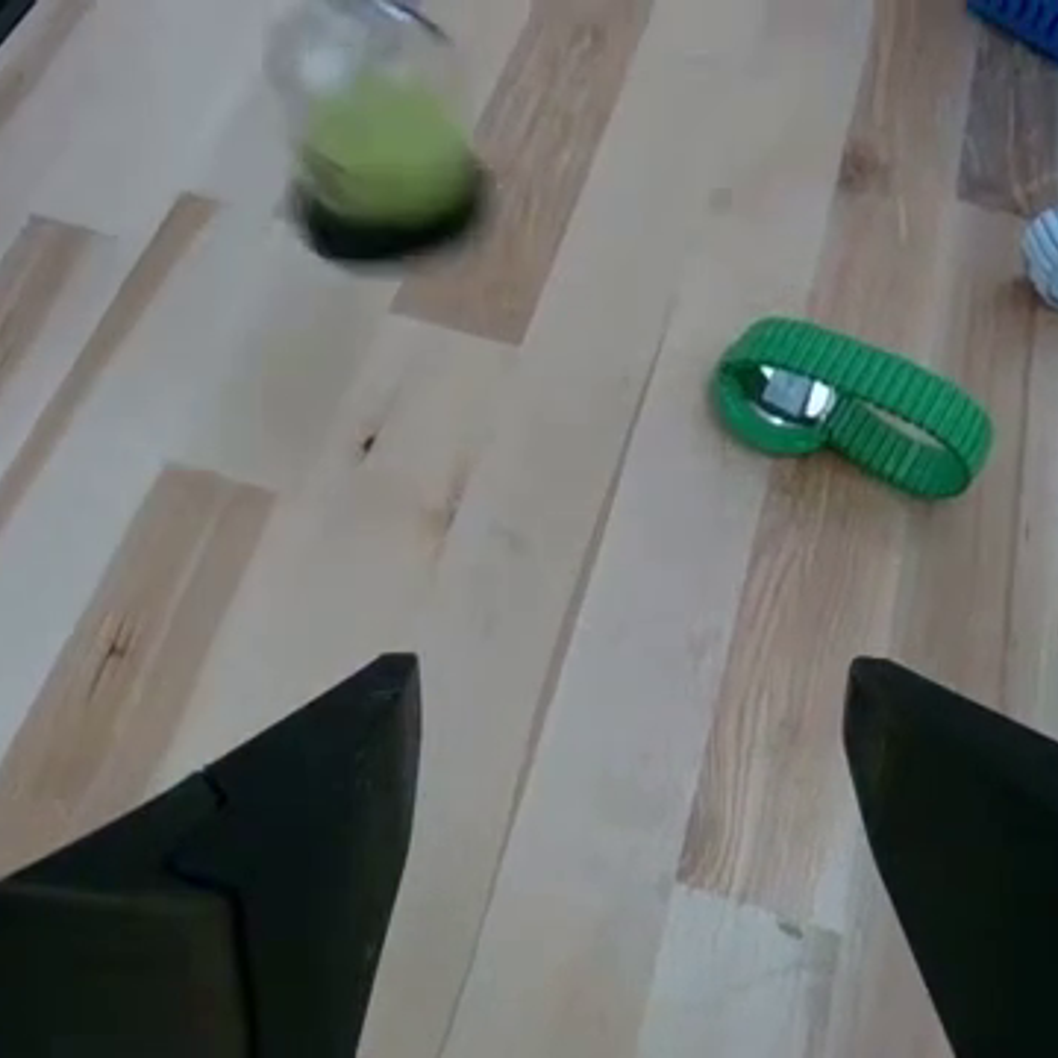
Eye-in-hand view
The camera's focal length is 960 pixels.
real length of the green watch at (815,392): 8 cm
